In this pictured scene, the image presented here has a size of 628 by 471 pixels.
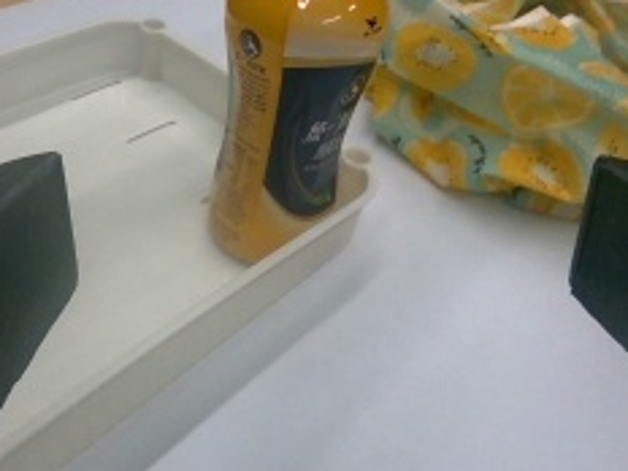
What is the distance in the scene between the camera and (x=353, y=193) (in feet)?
0.970

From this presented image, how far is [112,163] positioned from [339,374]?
16.8 cm

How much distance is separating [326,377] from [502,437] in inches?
2.90

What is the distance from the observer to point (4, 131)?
31.8cm

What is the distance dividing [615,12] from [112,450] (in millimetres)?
428

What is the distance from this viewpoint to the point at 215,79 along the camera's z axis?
0.338m

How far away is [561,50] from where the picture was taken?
0.983 feet

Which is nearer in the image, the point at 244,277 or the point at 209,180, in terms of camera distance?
the point at 244,277

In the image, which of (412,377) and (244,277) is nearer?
(244,277)

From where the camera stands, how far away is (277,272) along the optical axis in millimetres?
252

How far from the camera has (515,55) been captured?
0.295 m

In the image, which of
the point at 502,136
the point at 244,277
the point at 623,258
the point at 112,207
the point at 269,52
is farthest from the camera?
the point at 502,136

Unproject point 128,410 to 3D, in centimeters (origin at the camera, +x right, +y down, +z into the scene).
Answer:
(-6.9, 6.4, 21.8)

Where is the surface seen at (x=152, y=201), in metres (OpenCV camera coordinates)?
(-0.084, -0.018, 0.300)

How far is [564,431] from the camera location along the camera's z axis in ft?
0.823

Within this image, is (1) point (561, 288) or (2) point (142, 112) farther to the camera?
(2) point (142, 112)

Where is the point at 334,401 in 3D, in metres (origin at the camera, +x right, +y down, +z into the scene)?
(0.008, 0.067, 0.242)

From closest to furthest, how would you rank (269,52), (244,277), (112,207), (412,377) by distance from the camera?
(269,52) → (244,277) → (412,377) → (112,207)

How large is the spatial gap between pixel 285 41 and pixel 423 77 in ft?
0.545

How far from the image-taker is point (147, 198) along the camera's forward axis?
30.1 cm

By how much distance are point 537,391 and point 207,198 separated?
0.181 meters

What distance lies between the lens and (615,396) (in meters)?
0.267
